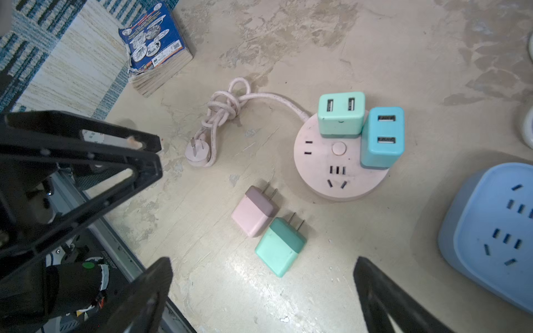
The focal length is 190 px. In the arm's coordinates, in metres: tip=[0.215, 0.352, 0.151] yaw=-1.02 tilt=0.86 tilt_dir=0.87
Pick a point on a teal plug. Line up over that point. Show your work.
Teal plug: at (282, 243)
Going straight down, the gripper lands at: (298, 252)
Offset right in the image ≈ -0.017 m
Offset up in the image ≈ 0.008 m
Image right, in the arm's axes = (cos(yaw), sin(yaw)) = (cos(-1.02), sin(-1.02)) = (0.523, -0.852)
Image up, in the arm's axes = (-sin(yaw), cos(yaw)) = (0.852, 0.523)
Move = offset right × image right + offset up × image up = -0.017 × (0.523, -0.852) + 0.008 × (0.852, 0.523) = (-0.002, 0.019) m
New position = tip + move = (0.215, 0.352) + (-0.002, 0.019) = (0.213, 0.371) m
Distance to move = √((-0.002)² + 0.019²) = 0.019 m
Lined up before moving (within 0.02 m)? 0.019 < 0.02, so yes
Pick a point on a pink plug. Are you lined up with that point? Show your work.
Pink plug: at (256, 208)
Going straight down, the gripper lands at: (298, 252)
Offset right in the image ≈ -0.047 m
Offset up in the image ≈ 0.044 m
Image right, in the arm's axes = (cos(yaw), sin(yaw)) = (cos(-1.02), sin(-1.02)) = (0.523, -0.852)
Image up, in the arm's axes = (-sin(yaw), cos(yaw)) = (0.852, 0.523)
Move = offset right × image right + offset up × image up = -0.047 × (0.523, -0.852) + 0.044 × (0.852, 0.523) = (0.013, 0.063) m
New position = tip + move = (0.215, 0.352) + (0.013, 0.063) = (0.228, 0.415) m
Distance to move = √(0.013² + 0.063²) = 0.064 m
Lined up (within 0.02 m)? 0.064 ≥ 0.02, so no
